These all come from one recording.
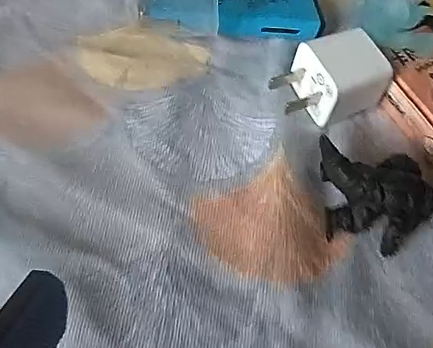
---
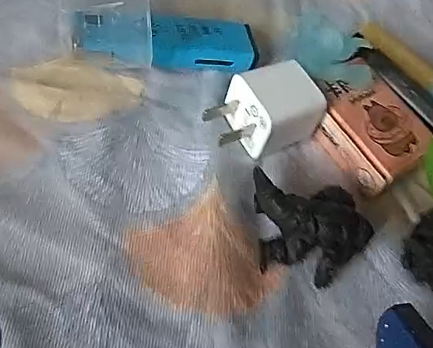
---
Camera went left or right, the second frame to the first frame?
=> left
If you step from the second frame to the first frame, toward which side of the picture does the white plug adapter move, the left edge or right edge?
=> right edge
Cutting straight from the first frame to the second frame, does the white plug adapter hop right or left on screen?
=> left
